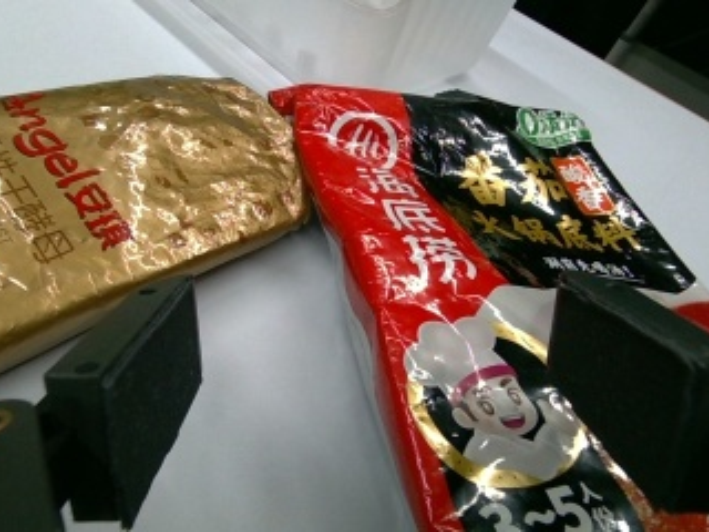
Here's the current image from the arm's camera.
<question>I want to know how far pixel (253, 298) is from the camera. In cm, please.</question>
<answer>I'd estimate 15.3 centimetres.</answer>
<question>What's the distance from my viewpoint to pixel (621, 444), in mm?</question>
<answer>I'd estimate 77 millimetres.</answer>
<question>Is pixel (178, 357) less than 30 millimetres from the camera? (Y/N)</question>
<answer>N</answer>
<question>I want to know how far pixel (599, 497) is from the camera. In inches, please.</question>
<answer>3.8 inches, roughly.</answer>
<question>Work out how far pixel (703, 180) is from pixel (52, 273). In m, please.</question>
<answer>That's roughly 0.351 metres.</answer>
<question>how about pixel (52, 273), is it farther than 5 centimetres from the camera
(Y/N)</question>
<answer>Y</answer>
